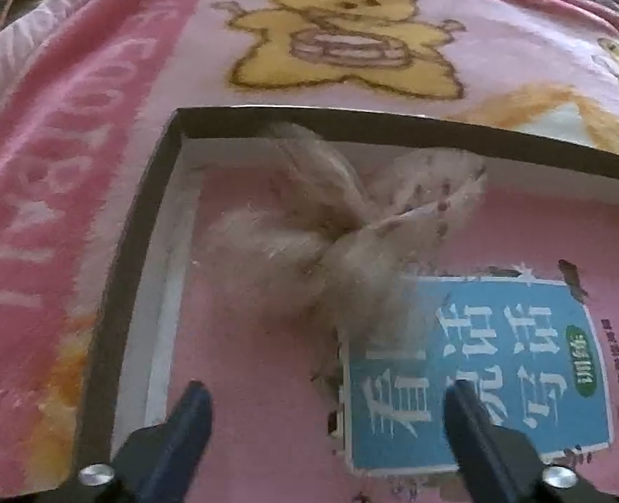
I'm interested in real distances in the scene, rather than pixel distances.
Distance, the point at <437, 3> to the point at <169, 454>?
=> 42.9 cm.
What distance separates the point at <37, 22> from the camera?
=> 26.2 cm.
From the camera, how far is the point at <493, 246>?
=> 19.7 cm.
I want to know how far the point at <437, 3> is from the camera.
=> 36.3 cm.
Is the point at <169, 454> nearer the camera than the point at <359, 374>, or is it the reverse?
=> The point at <169, 454>.
